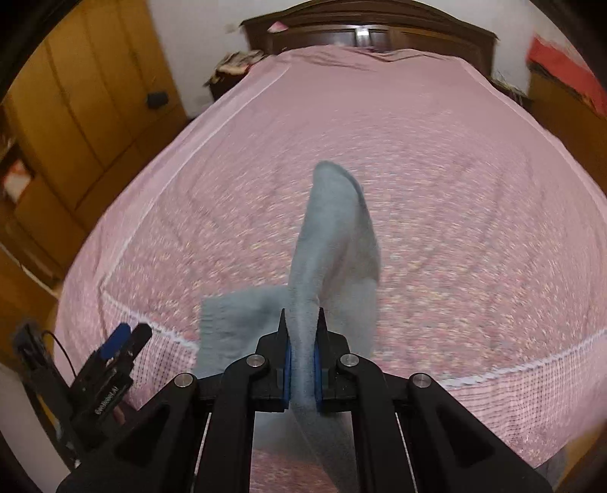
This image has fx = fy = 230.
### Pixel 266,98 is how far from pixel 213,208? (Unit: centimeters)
About 57.2 cm.

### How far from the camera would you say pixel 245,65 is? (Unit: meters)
It's about 1.121 m away.

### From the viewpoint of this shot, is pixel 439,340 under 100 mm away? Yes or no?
No.

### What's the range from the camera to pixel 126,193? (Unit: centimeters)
It's about 44.3 cm away.

